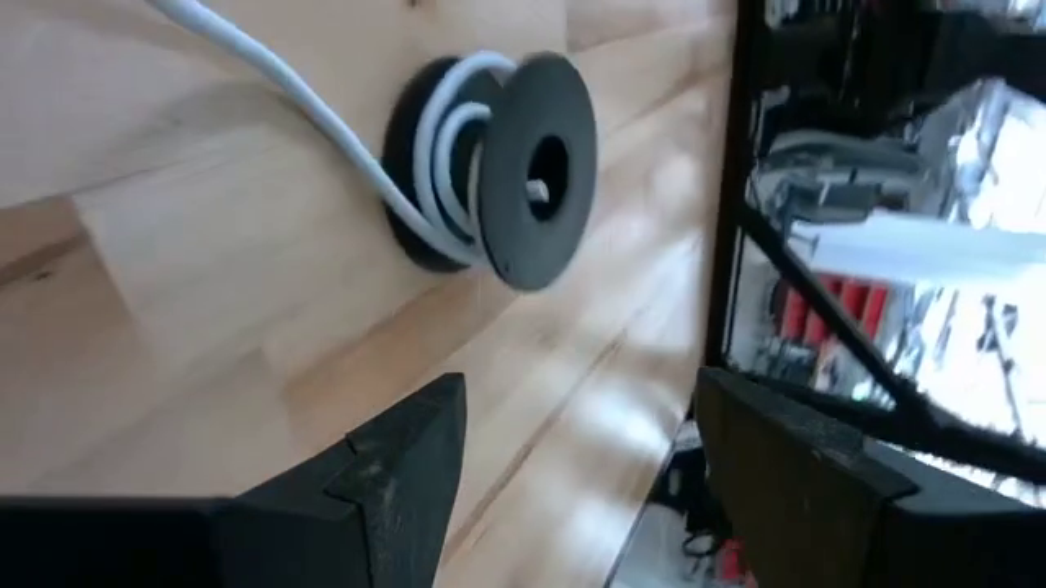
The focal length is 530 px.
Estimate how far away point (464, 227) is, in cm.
16.0
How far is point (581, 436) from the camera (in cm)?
33.3
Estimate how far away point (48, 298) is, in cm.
9.0
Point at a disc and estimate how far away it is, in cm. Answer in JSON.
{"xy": [540, 139], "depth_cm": 15.6}
